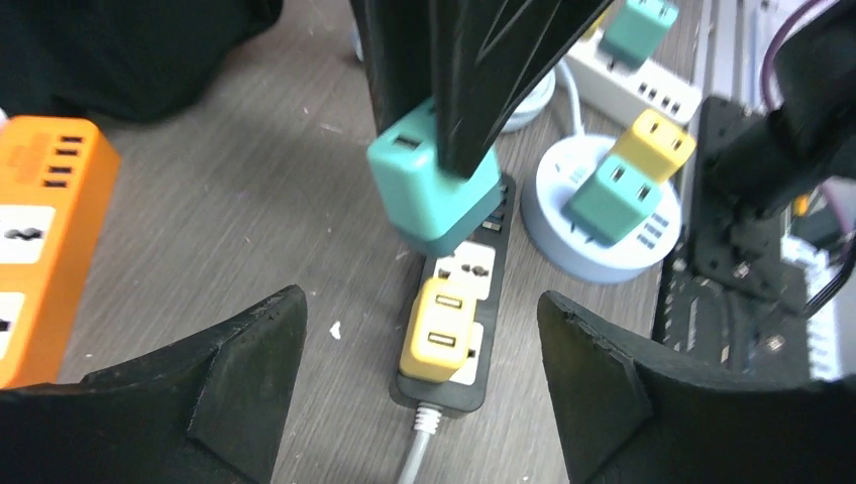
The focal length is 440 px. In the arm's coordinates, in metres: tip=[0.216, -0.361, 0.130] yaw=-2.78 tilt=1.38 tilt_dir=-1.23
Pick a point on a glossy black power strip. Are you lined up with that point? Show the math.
Glossy black power strip: pixel (466, 397)
Where the gripper would land if it went straight down: (406, 339)
Gap right in the picture ~ 0.036 m
Gap up in the picture ~ -0.017 m
Picture right, in the arm's axes = (cos(yaw), sin(yaw)) = (cos(-2.78), sin(-2.78)) = (-0.935, -0.354)
Picture up, in the arm's axes = (-sin(yaw), cos(yaw)) = (0.354, -0.935)
Move = gap right * picture right + gap up * picture up = 0.036 * (-0.935, -0.354) + (-0.017) * (0.354, -0.935) = (-0.040, 0.003) m
Target = tip + move = (0.216, -0.361) + (-0.040, 0.003) = (0.176, -0.358) m
Distance to move = sqrt((-0.040)**2 + 0.003**2) = 0.040 m
Lined up (within 0.02 m)? 0.040 >= 0.02, so no
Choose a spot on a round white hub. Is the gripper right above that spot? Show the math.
Round white hub: pixel (580, 256)
Where the gripper would land if it went straight down: (406, 339)
Gap right in the picture ~ 0.117 m
Gap up in the picture ~ 0.074 m
Picture right, in the arm's axes = (cos(yaw), sin(yaw)) = (cos(-2.78), sin(-2.78)) = (-0.935, -0.354)
Picture up, in the arm's axes = (-sin(yaw), cos(yaw)) = (0.354, -0.935)
Move = gap right * picture right + gap up * picture up = 0.117 * (-0.935, -0.354) + 0.074 * (0.354, -0.935) = (-0.083, -0.111) m
Target = tip + move = (0.216, -0.361) + (-0.083, -0.111) = (0.133, -0.472) m
Distance to move = sqrt((-0.083)**2 + (-0.111)**2) = 0.139 m
Lined up (within 0.02 m)? 0.139 >= 0.02, so no
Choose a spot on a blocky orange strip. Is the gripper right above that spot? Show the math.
Blocky orange strip: pixel (40, 242)
Where the gripper would land if it went straight down: (406, 339)
Gap right in the picture ~ -0.189 m
Gap up in the picture ~ 0.052 m
Picture right, in the arm's axes = (cos(yaw), sin(yaw)) = (cos(-2.78), sin(-2.78)) = (-0.935, -0.354)
Picture up, in the arm's axes = (-sin(yaw), cos(yaw)) = (0.354, -0.935)
Move = gap right * picture right + gap up * picture up = -0.189 * (-0.935, -0.354) + 0.052 * (0.354, -0.935) = (0.195, 0.018) m
Target = tip + move = (0.216, -0.361) + (0.195, 0.018) = (0.411, -0.343) m
Distance to move = sqrt(0.195**2 + 0.018**2) = 0.196 m
Lined up (within 0.02 m)? 0.196 >= 0.02, so no
